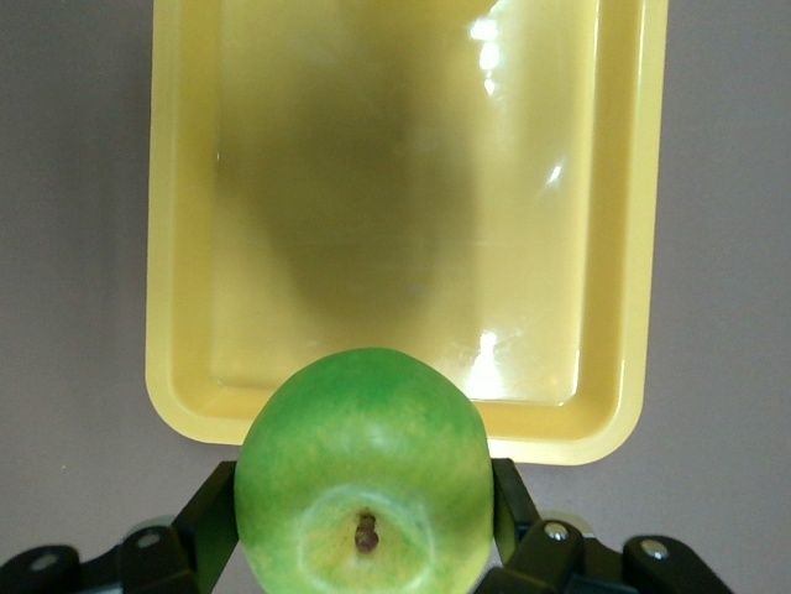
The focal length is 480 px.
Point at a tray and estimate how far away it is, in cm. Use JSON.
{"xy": [396, 186], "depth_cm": 27.1}
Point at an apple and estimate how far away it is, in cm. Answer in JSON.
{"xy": [365, 489], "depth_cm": 12.4}
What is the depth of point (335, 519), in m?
0.127
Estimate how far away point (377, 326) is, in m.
0.274
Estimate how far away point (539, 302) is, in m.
0.269
